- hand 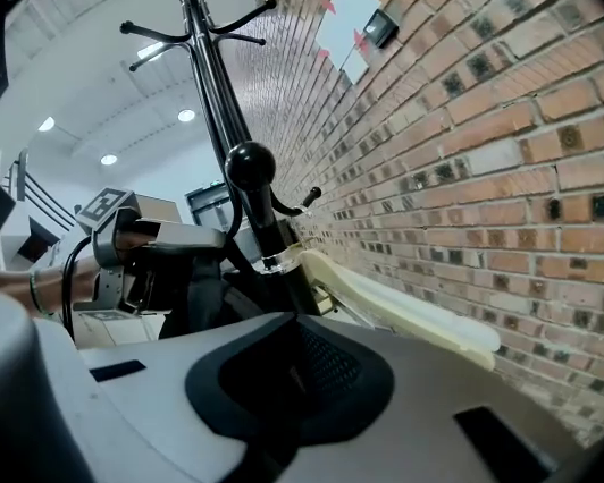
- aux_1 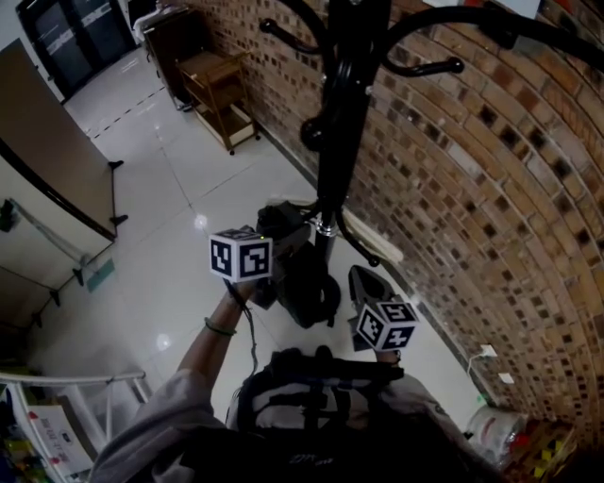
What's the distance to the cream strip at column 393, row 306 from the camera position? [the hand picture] 6.8 in.
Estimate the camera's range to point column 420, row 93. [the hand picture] 10.8 in.
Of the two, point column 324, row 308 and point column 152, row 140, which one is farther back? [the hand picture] Point column 152, row 140.
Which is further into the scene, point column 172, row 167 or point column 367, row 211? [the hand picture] Point column 172, row 167.
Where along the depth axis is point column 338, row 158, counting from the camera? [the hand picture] 28.6 in.
